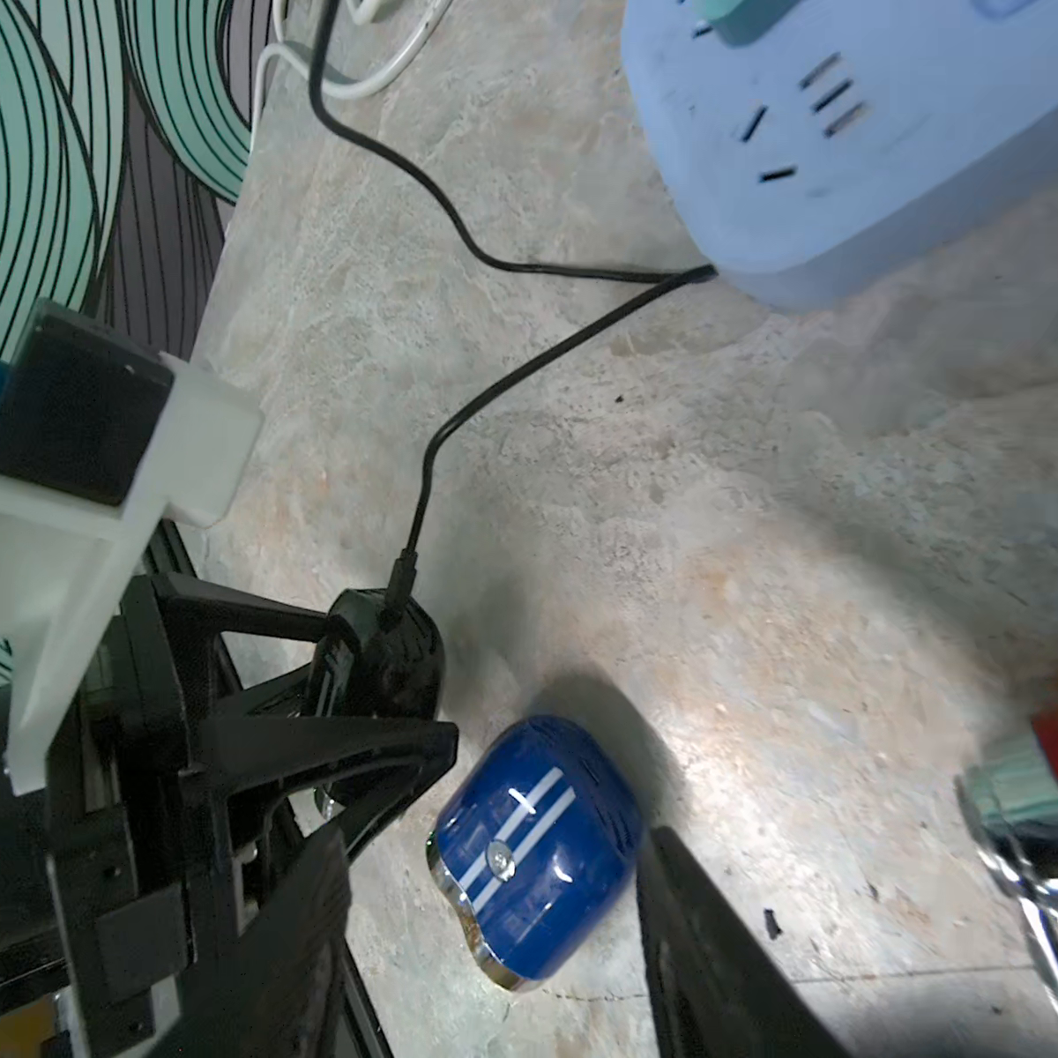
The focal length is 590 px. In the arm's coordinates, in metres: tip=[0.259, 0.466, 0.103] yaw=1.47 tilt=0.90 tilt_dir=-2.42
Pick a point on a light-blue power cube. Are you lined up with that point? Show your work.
Light-blue power cube: at (904, 137)
Spot straight below the gripper: (709, 751)
Offset right in the image ≈ 0.054 m
Offset up in the image ≈ 0.120 m
Image right, in the arm's axes = (cos(yaw), sin(yaw)) = (cos(1.47), sin(1.47)) = (0.101, 0.995)
Image up, in the arm's axes = (-sin(yaw), cos(yaw)) = (-0.995, 0.101)
Move = offset right × image right + offset up × image up = 0.054 × (0.101, 0.995) + 0.120 × (-0.995, 0.101) = (-0.114, 0.066) m
Target = tip + move = (0.259, 0.466) + (-0.114, 0.066) = (0.145, 0.532) m
Distance to move = √((-0.114)² + 0.066²) = 0.132 m
Lined up (within 0.02 m)? 0.132 ≥ 0.02, so no
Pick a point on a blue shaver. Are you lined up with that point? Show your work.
Blue shaver: at (535, 843)
Spot straight below the gripper: (709, 751)
Offset right in the image ≈ -0.041 m
Offset up in the image ≈ -0.026 m
Image right, in the arm's axes = (cos(yaw), sin(yaw)) = (cos(1.47), sin(1.47)) = (0.101, 0.995)
Image up, in the arm's axes = (-sin(yaw), cos(yaw)) = (-0.995, 0.101)
Move = offset right × image right + offset up × image up = -0.041 × (0.101, 0.995) + (-0.026) × (-0.995, 0.101) = (0.022, -0.043) m
Target = tip + move = (0.259, 0.466) + (0.022, -0.043) = (0.281, 0.423) m
Distance to move = √(0.022² + (-0.043)²) = 0.048 m
Lined up (within 0.02 m)? 0.048 ≥ 0.02, so no
